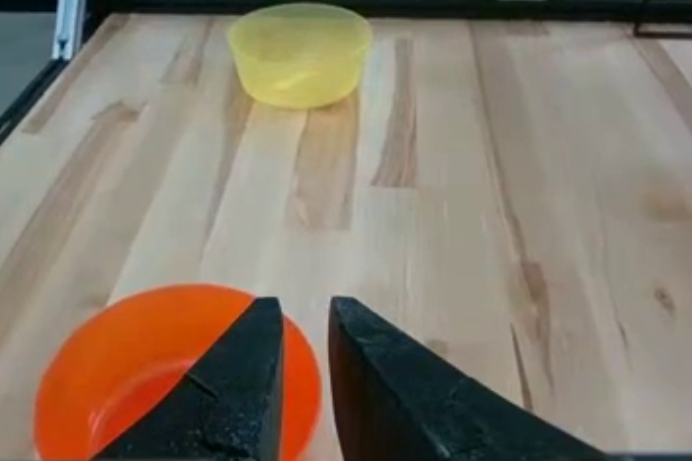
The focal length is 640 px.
closest to cam between the yellow bowl at 302,41 and the orange bowl at 128,354? -> the orange bowl
Would the yellow bowl at 302,41 go between two walls 200 millimeters apart? -> yes
need distance the orange bowl at 128,354 to the yellow bowl at 302,41 -> approx. 350 millimeters
